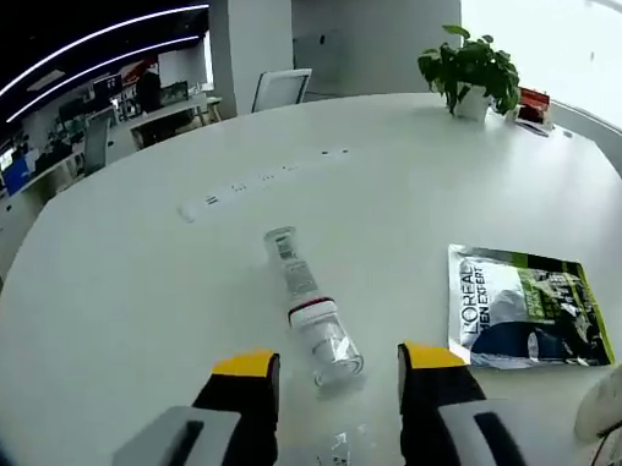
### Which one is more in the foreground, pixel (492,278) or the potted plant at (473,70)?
Pixel (492,278) is closest.

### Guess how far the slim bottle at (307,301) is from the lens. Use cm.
Somewhere near 14.1 centimeters.

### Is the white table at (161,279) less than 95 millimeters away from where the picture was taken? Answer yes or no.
No

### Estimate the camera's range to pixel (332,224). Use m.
The depth is 0.249 meters.

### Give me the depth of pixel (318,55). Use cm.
Pixel (318,55) sits about 266.8 centimeters away.

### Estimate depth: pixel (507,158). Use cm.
Around 38.4 centimeters.

